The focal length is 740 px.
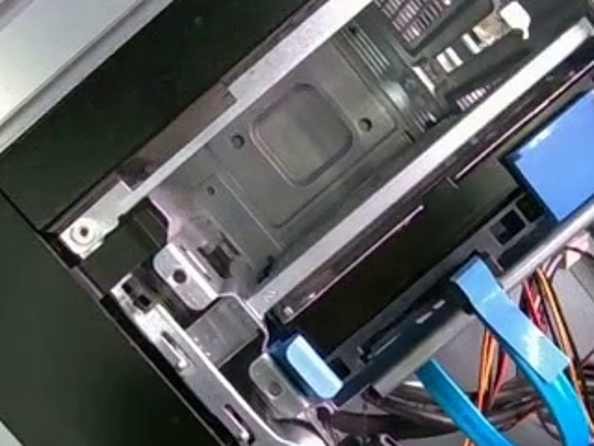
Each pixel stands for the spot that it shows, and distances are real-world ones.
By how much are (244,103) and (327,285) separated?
5.0cm

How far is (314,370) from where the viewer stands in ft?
0.570

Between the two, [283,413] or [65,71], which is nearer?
[283,413]

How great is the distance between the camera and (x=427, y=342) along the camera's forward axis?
19.1cm

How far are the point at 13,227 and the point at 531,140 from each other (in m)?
0.122

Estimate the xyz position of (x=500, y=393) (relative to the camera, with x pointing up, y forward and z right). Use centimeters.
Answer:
(-6.4, 27.7, 7.7)

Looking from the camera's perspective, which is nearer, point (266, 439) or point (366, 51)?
point (266, 439)

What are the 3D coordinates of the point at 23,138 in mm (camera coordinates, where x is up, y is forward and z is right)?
(18, 157, -59)

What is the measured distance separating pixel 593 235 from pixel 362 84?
12.5 centimetres

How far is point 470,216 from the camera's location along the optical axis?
0.608 feet

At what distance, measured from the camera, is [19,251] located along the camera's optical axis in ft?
0.521

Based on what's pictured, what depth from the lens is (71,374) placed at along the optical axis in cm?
16.0

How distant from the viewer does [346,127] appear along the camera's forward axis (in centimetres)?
33.4

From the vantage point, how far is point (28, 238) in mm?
159

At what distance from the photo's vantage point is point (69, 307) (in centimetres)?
16.0

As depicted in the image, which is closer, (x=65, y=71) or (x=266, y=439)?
(x=266, y=439)

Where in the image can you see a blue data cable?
[570, 420]

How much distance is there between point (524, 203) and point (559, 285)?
0.169m
